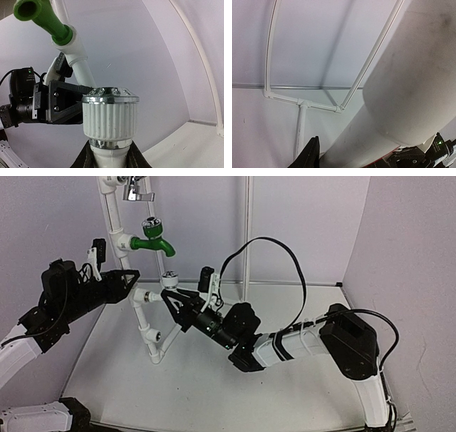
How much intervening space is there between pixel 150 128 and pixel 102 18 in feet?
2.035

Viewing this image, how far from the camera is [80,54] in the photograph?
173 millimetres

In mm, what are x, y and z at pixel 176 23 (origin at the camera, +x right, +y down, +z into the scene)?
(340, -309, 495)

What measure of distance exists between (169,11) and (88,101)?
2.184ft

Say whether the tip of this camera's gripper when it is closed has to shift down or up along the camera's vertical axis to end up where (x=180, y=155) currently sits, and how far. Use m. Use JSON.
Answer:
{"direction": "down", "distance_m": 0.233}

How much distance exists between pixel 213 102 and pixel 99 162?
0.625m

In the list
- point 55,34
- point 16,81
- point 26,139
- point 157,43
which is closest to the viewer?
point 55,34

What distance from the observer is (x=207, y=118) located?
477 millimetres

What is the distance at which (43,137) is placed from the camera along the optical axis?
454 millimetres

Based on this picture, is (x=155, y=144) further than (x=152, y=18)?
No

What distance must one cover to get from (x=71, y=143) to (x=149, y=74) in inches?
19.71

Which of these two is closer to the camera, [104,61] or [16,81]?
[16,81]

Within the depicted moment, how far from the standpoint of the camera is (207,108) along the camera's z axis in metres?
0.470

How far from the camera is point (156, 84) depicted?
59.1 centimetres

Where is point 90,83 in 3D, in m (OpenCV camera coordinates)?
(-0.028, -0.002, 0.179)

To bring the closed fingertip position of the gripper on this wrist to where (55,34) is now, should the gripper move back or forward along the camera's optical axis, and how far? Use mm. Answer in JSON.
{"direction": "forward", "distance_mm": 29}

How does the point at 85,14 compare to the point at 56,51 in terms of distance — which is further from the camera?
the point at 85,14

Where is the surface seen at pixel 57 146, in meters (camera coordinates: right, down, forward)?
(-0.236, 0.280, 0.462)

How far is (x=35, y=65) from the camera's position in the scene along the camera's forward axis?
0.479 metres

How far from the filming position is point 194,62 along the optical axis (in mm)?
487

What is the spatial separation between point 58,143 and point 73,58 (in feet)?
1.505

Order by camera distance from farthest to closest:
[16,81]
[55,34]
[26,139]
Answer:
[26,139] > [16,81] > [55,34]

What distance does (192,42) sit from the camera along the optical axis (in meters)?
0.458

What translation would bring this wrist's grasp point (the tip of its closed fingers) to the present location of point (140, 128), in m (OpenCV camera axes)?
(0.146, 0.162, 0.453)

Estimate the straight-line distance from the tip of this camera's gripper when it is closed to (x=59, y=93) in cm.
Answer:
11.1

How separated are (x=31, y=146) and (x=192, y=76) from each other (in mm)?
872

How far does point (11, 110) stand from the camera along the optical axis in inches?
8.16
